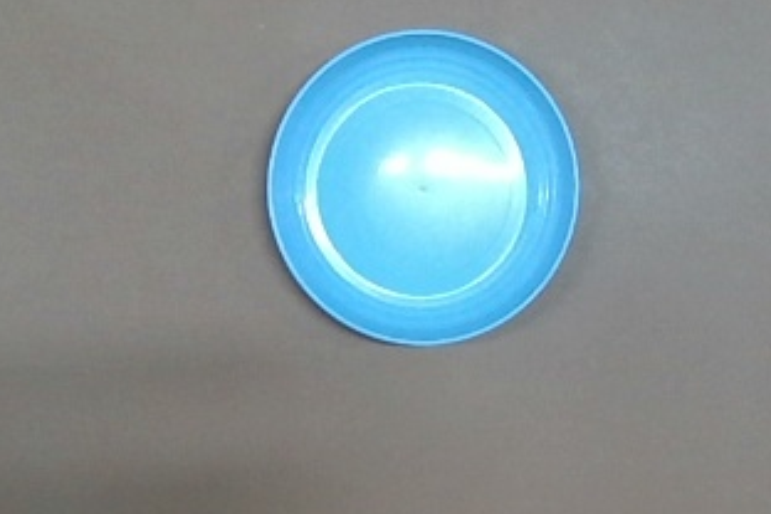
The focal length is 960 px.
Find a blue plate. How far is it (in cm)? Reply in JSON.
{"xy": [421, 156], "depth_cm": 62.1}
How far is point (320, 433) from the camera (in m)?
0.647
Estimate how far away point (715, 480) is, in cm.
65.7
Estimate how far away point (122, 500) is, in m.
0.650
